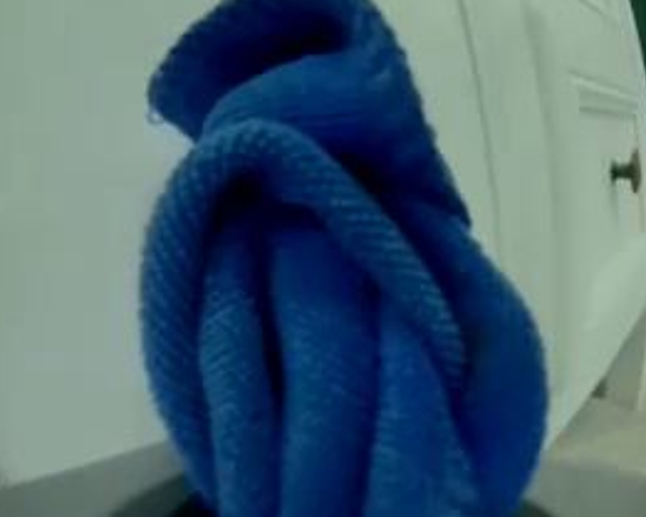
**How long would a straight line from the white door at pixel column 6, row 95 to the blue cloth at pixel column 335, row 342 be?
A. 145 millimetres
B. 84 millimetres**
B.

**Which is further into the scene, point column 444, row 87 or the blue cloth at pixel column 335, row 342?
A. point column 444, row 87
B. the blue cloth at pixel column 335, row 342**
A.

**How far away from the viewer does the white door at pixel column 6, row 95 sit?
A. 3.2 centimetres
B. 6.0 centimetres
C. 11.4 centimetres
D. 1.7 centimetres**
B.

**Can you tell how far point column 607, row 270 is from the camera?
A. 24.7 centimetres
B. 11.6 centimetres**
A.

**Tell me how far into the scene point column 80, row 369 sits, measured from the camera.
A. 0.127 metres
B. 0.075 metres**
B.

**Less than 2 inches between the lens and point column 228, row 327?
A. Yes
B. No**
B.

